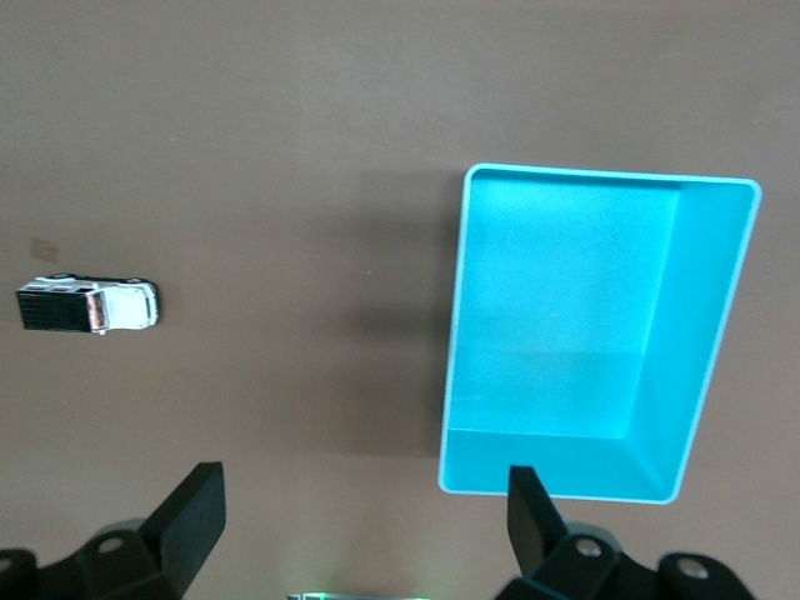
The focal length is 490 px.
Q: From the wrist camera, does the plain cyan bin at (595, 275) show up left or right of the gripper?
A: Relative to my fingers, the plain cyan bin at (595, 275) is on my right.
Q: What's the image-vertical offset of the plain cyan bin at (595, 275) from the gripper's line in the wrist camera?
A: The gripper's vertical error to the plain cyan bin at (595, 275), expressed in its own frame, is 4.7 centimeters up.
Q: Tool tip moves 57 centimeters along its heading. Still short of the plain cyan bin at (595, 275) afterwards? (yes/no)
A: No
